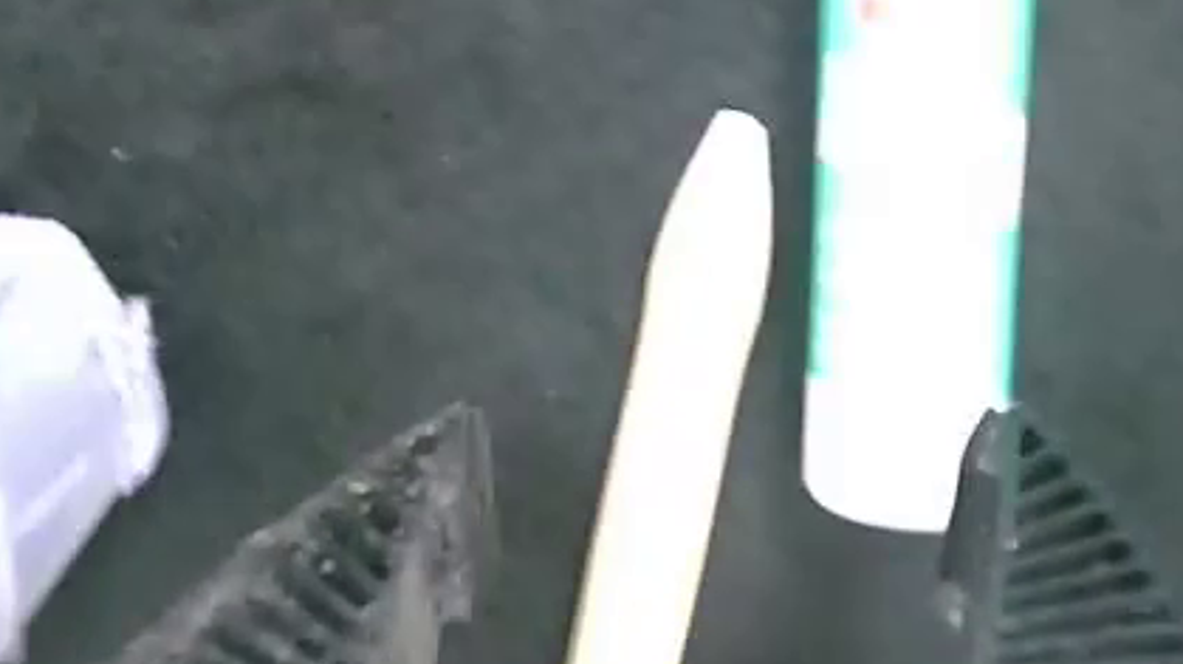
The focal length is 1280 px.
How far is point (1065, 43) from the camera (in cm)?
16.5
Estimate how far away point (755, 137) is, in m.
0.157
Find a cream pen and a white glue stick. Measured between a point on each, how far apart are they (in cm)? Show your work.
Cream pen: at (647, 555), depth: about 15.1 cm
White glue stick: at (924, 74), depth: about 14.9 cm
Difference across the image: about 6.5 cm
Depth difference = 15.1 - 14.9 = 0.2 cm
Total distance = sqrt(difference across the image^2 + depth difference^2) = sqrt(6.5^2 + 0.2^2) = 6.5 cm
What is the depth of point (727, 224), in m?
0.148
